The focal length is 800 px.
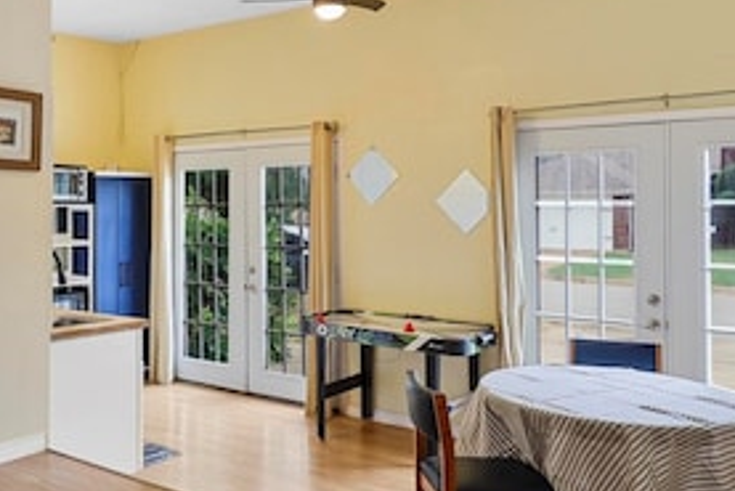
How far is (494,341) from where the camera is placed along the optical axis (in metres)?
5.14

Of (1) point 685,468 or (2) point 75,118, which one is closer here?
(1) point 685,468

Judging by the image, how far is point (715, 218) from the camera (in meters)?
4.63

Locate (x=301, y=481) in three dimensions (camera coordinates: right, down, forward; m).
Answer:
(-0.39, 1.29, 4.51)

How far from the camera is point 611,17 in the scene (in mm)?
4814

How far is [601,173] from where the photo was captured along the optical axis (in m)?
4.95

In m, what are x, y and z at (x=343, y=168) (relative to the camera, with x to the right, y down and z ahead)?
(-0.20, -0.58, 5.98)

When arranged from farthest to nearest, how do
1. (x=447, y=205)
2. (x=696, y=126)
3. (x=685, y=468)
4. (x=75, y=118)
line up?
(x=75, y=118) > (x=447, y=205) > (x=696, y=126) > (x=685, y=468)

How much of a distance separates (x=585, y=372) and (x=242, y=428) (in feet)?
8.49

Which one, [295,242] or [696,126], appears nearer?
[696,126]

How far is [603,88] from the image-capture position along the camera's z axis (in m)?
4.86

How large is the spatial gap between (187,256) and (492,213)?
2.91 metres

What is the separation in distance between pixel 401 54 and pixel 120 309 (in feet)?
10.6

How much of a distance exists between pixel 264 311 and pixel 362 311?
97 cm

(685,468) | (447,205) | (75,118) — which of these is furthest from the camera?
(75,118)

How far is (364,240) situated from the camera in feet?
19.4

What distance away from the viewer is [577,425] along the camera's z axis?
10.3ft

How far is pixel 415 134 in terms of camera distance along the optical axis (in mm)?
5588

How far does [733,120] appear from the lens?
179 inches

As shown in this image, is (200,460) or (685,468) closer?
(685,468)

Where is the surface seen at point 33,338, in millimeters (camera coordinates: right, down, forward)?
(-1553, 432, 3568)

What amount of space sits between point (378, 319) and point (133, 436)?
192 centimetres

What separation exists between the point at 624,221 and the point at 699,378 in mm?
916
